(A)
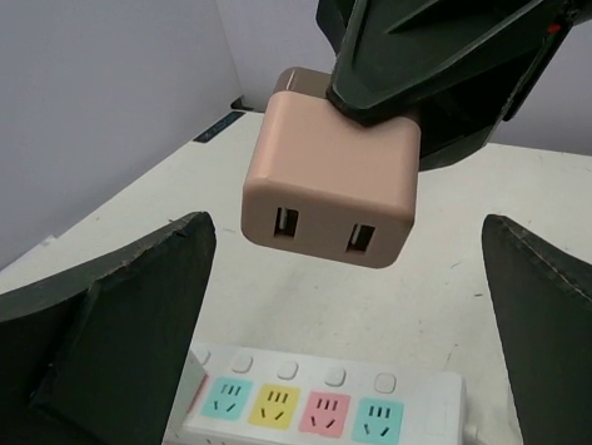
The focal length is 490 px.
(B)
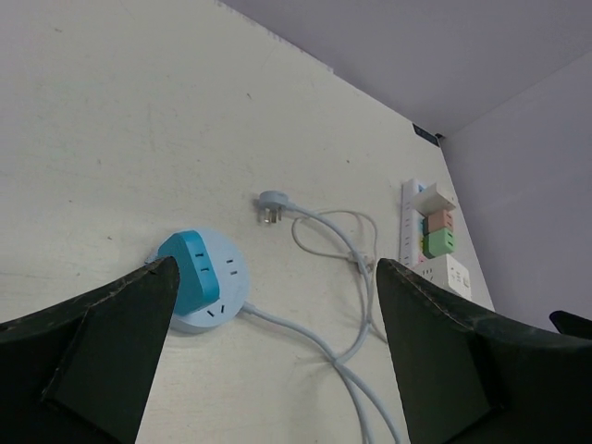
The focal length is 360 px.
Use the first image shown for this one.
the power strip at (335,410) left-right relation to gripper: left
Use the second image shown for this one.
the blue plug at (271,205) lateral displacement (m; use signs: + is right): -0.018
